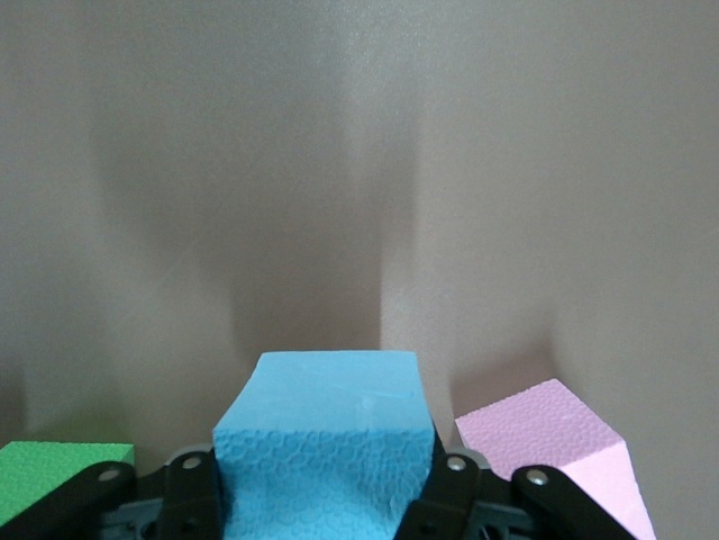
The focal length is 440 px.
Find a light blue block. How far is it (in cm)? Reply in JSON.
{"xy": [326, 438], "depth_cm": 11.2}
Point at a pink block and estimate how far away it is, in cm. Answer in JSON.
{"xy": [540, 426], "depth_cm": 20.7}
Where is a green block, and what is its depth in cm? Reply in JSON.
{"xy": [34, 467], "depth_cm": 20.3}
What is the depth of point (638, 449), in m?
0.25
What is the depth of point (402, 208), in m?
0.21
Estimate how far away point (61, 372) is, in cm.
21.5
